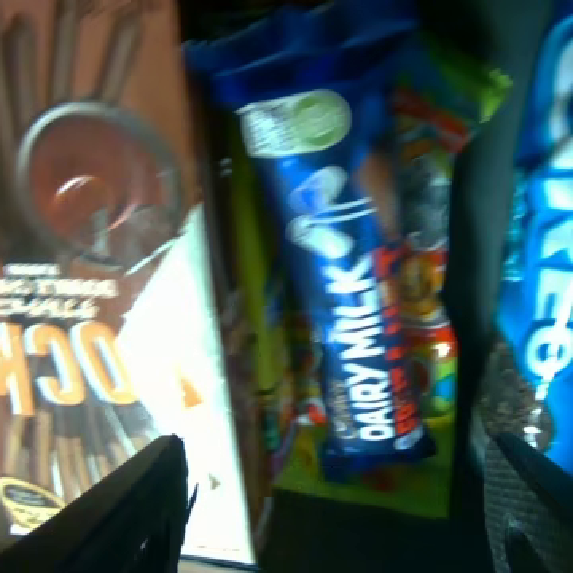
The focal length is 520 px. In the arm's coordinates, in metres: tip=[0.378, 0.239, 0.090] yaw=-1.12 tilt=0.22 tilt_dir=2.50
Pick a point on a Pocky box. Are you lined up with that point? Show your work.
Pocky box: pixel (10, 97)
Spot straight below the gripper: (362, 344)
Error right in the image ≈ -0.063 m
Error up in the image ≈ 0.060 m
Image right, in the arm's axes = (cos(yaw), sin(yaw)) = (cos(-1.12), sin(-1.12)) = (0.436, -0.900)
Image up, in the arm's axes = (-sin(yaw), cos(yaw)) = (0.900, 0.436)
Move = error right × image right + error up × image up = -0.063 × (0.436, -0.900) + 0.060 × (0.900, 0.436) = (0.027, 0.083) m
Goal = tip + move = (0.378, 0.239) + (0.027, 0.083) = (0.405, 0.322) m
Length of the move = √(0.027² + 0.083²) = 0.087 m
Lined up (within 0.02 m)? 0.087 ≥ 0.02, so no
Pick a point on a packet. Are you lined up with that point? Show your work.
Packet: pixel (296, 72)
Spot straight below the gripper: (362, 344)
Error right in the image ≈ -0.013 m
Error up in the image ≈ 0.064 m
Image right, in the arm's axes = (cos(yaw), sin(yaw)) = (cos(-1.12), sin(-1.12)) = (0.436, -0.900)
Image up, in the arm's axes = (-sin(yaw), cos(yaw)) = (0.900, 0.436)
Move = error right × image right + error up × image up = -0.013 × (0.436, -0.900) + 0.064 × (0.900, 0.436) = (0.052, 0.040) m
Goal = tip + move = (0.378, 0.239) + (0.052, 0.040) = (0.430, 0.279) m
Length of the move = √(0.052² + 0.040²) = 0.066 m
Lined up (within 0.02 m)? 0.066 ≥ 0.02, so no
